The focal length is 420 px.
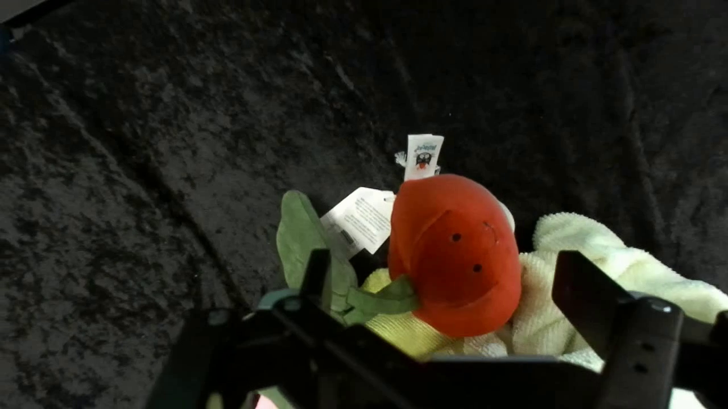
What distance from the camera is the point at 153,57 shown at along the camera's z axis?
278 mm

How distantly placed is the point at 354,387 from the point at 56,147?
1.032 feet

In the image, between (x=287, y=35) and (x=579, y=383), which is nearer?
(x=579, y=383)

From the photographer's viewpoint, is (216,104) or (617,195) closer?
(617,195)

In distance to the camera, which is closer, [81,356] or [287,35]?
[287,35]

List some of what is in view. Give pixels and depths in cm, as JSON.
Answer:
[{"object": "red plush toy", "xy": [455, 256], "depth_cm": 19.2}, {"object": "pale green cloth", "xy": [574, 233], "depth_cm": 23.1}, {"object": "paper tag", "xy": [364, 218], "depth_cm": 26.8}]

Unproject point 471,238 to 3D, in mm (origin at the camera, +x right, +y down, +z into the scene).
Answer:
(48, 14, 191)

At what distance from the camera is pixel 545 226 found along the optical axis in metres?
0.243

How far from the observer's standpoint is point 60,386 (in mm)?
318

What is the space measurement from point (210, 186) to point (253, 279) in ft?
0.231

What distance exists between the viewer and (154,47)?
277 millimetres

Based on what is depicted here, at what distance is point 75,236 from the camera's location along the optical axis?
303 millimetres

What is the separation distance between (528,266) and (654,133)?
0.108 meters

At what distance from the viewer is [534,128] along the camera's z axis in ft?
0.814

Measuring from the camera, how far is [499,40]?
246 millimetres

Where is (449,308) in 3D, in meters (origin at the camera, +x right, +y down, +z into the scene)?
(0.040, 0.049, 0.200)

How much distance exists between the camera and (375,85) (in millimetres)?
259

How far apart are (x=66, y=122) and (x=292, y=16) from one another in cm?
17.7
